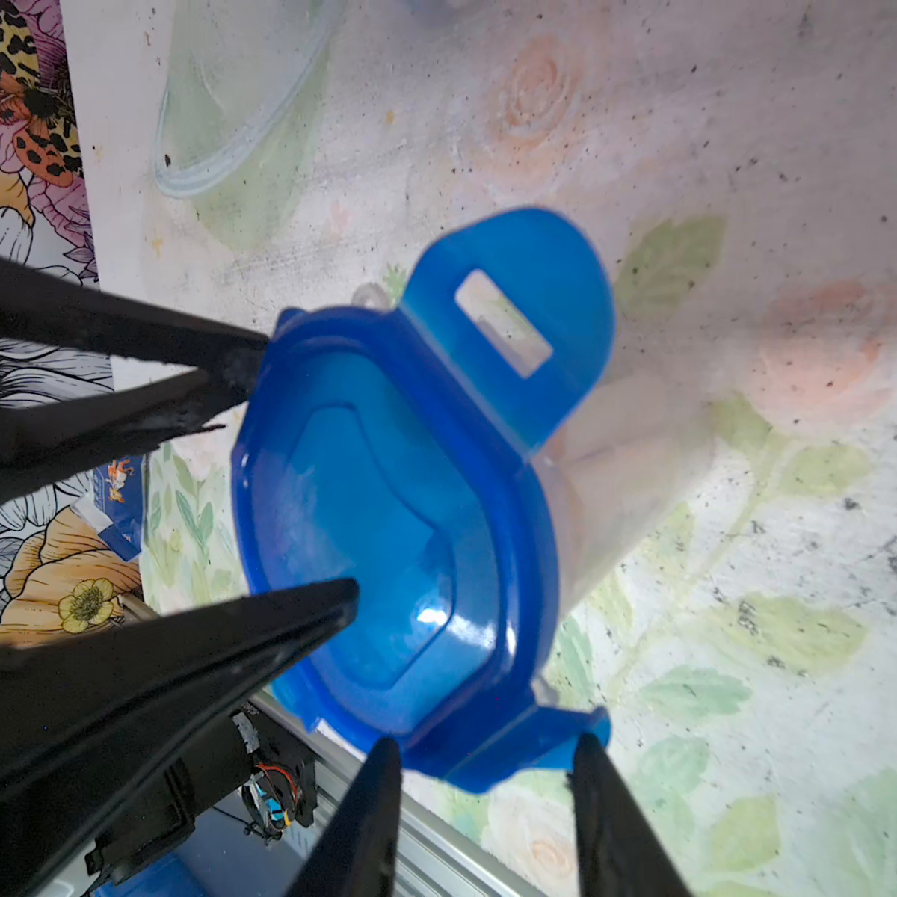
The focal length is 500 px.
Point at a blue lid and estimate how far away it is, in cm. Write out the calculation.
Pixel: (398, 424)
Edge pixels: (417, 770), (425, 253)
Span in pixels = sqrt((425 - 417)**2 + (770 - 253)**2) = 517 px
Physical span ~ 9.5 cm
Depth = focal length * physical span / span in pixels = 500 * 9.5 / 517 = 9.2 cm
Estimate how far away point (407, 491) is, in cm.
9.9
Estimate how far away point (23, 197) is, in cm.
53.9
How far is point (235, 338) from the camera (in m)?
0.120
